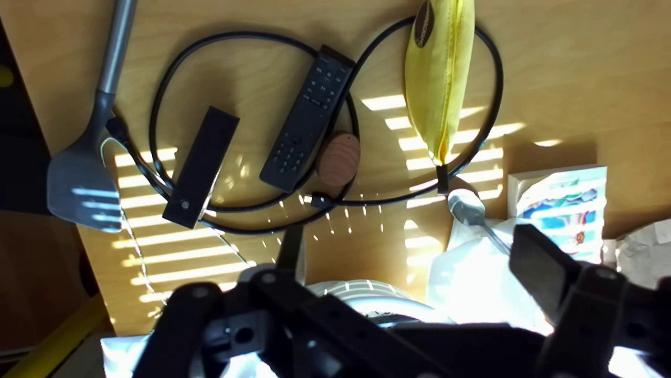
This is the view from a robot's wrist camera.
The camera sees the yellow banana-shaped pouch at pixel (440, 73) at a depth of 44.2 cm.
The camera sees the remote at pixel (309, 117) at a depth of 47.3 cm.
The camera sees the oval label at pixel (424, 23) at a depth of 45.1 cm.
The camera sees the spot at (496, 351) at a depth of 8.8 cm.
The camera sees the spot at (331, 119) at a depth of 49.1 cm.
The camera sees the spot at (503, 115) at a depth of 51.0 cm.
